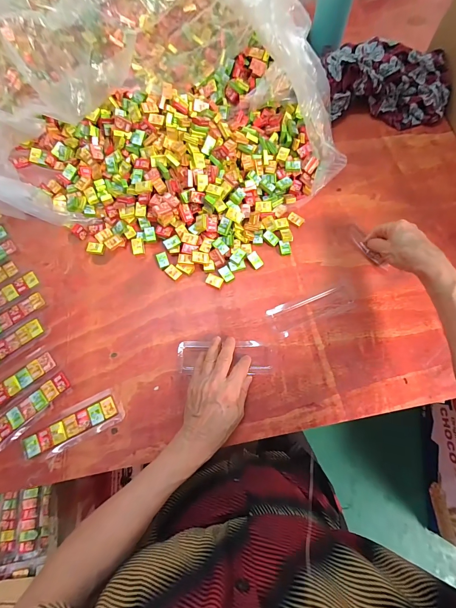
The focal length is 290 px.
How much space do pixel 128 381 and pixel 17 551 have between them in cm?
44.3

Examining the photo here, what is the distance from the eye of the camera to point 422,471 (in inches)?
36.62

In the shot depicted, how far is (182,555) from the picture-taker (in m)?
0.28

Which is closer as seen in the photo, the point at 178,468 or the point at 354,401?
the point at 178,468

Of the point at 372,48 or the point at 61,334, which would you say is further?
the point at 372,48

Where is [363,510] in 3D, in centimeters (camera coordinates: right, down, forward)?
(43.4, 66.3, 91.6)

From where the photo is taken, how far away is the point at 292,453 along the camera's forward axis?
19.07 inches

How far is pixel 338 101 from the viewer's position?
0.54 m

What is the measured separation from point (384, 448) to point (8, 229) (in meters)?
1.19

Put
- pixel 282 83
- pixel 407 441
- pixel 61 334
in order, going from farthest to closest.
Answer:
pixel 407 441, pixel 282 83, pixel 61 334

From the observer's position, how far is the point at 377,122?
1.834ft

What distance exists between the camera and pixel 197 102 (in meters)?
0.49

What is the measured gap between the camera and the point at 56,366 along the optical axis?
1.373 feet

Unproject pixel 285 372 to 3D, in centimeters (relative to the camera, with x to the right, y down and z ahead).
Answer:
(8.1, 9.7, 40.9)

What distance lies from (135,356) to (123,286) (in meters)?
0.12

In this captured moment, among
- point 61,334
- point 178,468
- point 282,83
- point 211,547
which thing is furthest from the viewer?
point 282,83

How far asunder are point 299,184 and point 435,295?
10.99 inches

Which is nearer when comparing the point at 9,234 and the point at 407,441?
the point at 9,234

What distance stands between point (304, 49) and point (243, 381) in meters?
0.51

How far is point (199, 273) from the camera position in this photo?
462mm

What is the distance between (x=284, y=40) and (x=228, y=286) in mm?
361

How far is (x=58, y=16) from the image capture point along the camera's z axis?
1.403ft

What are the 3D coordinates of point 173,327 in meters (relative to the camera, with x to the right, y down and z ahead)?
(-0.081, 0.035, 0.436)
